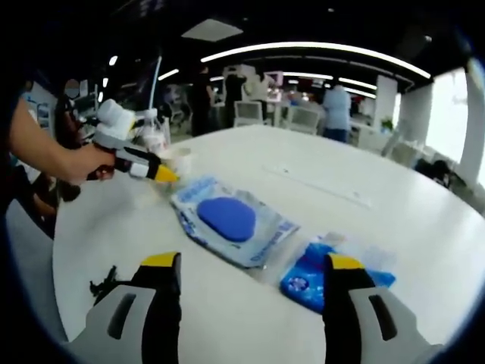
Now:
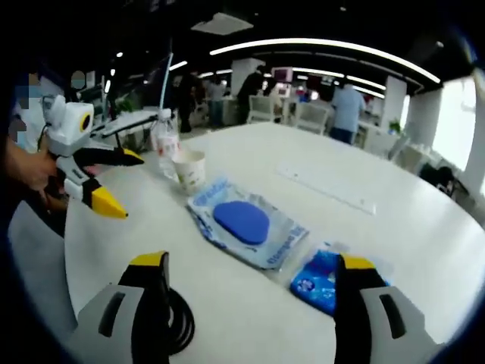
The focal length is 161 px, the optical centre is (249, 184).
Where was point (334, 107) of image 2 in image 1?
[326, 109]
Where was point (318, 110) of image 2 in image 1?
[310, 113]
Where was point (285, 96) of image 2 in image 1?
[276, 101]
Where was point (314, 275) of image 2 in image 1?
[308, 272]
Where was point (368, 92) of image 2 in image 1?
[359, 93]
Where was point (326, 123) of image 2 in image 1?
[318, 125]
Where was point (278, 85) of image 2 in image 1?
[269, 90]
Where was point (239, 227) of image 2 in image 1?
[223, 223]
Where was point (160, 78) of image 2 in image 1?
[149, 84]
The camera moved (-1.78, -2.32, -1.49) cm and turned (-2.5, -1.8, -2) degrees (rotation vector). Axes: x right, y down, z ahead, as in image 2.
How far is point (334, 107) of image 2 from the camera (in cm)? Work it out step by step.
Match in image 1: (326, 109)
Lens distortion: too large to triangulate
Estimated depth: about 205.0 cm
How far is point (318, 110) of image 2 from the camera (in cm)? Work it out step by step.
Match in image 1: (310, 113)
Lens distortion: too large to triangulate
Estimated depth: about 207.3 cm
